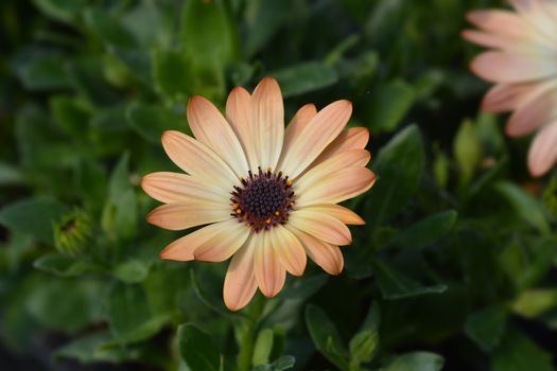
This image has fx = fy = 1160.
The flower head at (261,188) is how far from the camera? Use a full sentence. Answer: The camera is separated from the flower head at (261,188) by 29.0 cm.
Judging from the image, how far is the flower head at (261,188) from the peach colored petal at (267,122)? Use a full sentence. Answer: As the crow flies, the flower head at (261,188) to the peach colored petal at (267,122) is 1.9 cm.
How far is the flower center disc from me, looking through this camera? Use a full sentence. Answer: In camera coordinates, the flower center disc has a depth of 28.4 cm.
